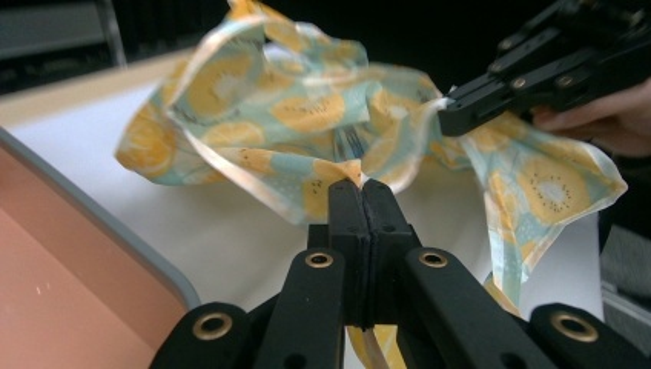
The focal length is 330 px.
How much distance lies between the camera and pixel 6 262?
216 mm

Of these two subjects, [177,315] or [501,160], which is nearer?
[177,315]

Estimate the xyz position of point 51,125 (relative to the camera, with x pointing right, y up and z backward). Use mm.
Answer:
(-280, 61, -338)

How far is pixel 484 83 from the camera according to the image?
0.21m

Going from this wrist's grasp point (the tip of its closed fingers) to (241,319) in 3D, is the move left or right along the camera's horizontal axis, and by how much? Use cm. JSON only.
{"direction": "left", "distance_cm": 2.4}

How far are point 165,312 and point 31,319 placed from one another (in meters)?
0.11

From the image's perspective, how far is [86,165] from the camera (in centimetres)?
30.1

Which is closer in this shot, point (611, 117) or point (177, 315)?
point (177, 315)

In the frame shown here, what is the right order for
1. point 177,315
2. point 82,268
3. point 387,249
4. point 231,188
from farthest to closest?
point 231,188
point 82,268
point 177,315
point 387,249

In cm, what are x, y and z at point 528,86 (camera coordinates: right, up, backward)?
(11.9, 5.7, -19.4)

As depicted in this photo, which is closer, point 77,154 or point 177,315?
point 177,315

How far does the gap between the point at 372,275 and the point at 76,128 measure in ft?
1.25

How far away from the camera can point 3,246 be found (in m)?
0.22

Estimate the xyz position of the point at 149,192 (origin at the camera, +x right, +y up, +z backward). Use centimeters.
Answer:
(-15.0, -0.7, -28.2)

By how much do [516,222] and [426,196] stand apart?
0.13 meters

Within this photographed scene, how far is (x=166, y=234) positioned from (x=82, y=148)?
0.15 m

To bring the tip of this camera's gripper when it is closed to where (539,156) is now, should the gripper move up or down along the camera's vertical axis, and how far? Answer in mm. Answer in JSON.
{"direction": "up", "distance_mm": 27}

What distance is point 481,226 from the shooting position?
31.3 cm

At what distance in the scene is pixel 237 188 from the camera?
0.30 m

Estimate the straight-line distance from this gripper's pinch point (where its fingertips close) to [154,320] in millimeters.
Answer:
123

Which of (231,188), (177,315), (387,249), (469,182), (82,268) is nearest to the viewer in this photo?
(387,249)

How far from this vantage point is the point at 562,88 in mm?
189

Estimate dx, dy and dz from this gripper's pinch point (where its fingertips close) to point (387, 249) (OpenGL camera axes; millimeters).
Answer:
(5, -8, 34)

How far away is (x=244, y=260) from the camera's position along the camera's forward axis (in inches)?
9.56

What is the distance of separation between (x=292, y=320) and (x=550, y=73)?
0.21 meters

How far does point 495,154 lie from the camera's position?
22.5 centimetres

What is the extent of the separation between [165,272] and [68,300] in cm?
12.3
